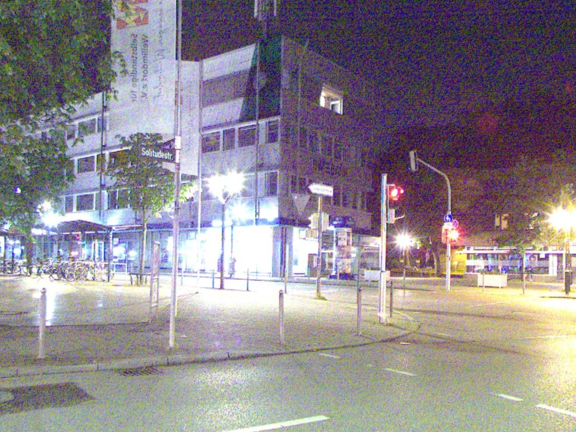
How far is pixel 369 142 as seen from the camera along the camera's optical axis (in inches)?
1936

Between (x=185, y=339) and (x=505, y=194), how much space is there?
145 ft

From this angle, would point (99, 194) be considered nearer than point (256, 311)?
No

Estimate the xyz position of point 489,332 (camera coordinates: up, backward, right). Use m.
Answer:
(-2.29, -11.73, 4.04)

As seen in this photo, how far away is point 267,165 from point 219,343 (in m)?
30.7

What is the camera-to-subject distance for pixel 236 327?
10.6m

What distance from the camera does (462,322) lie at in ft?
44.4

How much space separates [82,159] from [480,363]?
5192cm

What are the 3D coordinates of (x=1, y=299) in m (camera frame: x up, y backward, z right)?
(-2.08, -13.63, -7.45)

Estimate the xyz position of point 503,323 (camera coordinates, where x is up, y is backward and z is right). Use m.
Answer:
(-2.45, -13.60, 4.99)

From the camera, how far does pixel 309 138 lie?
43316 mm

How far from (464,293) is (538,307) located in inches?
230

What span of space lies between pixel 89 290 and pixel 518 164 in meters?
40.2

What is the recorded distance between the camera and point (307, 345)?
30.0 feet

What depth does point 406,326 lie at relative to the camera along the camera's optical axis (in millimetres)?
12223

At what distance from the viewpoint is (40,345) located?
24.5 feet

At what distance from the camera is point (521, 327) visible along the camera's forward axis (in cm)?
1303

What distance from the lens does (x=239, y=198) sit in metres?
40.1

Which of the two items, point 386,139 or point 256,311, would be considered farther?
point 386,139

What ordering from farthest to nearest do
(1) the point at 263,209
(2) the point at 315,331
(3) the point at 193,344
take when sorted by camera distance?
(1) the point at 263,209
(2) the point at 315,331
(3) the point at 193,344

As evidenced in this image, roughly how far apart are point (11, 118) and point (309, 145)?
35193 mm

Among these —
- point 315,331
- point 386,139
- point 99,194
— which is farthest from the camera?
point 386,139

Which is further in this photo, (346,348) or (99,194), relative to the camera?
(99,194)
